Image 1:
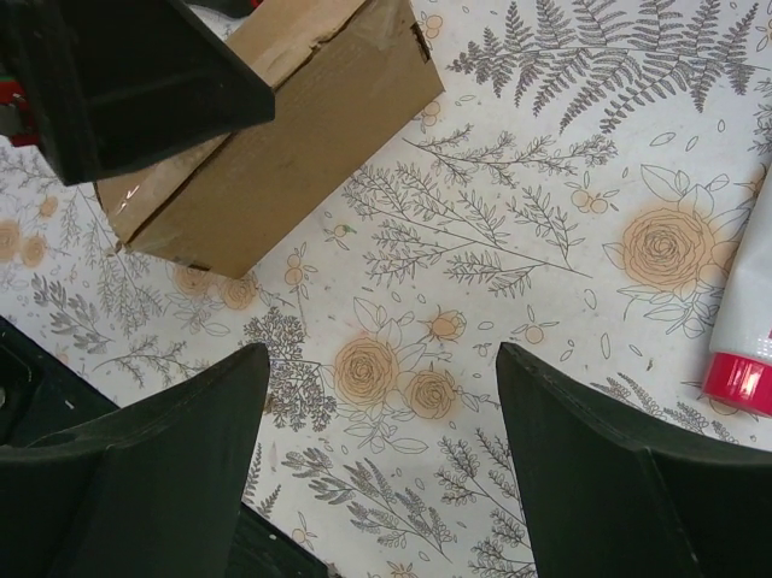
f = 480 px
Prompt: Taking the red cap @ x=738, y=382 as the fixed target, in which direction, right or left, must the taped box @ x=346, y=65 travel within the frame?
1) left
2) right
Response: 2)

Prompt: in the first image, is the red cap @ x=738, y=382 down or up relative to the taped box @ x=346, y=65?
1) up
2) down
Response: 2)

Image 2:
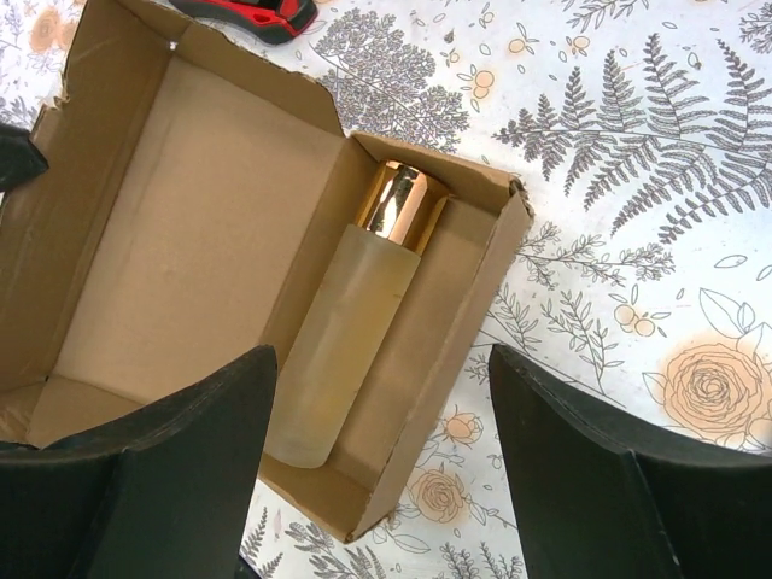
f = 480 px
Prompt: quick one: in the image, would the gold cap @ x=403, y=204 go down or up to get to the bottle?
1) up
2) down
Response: 2)

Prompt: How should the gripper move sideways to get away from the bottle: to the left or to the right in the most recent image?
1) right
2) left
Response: 1)

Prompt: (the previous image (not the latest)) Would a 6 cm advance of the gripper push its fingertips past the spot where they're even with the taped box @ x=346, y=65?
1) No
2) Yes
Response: 1)

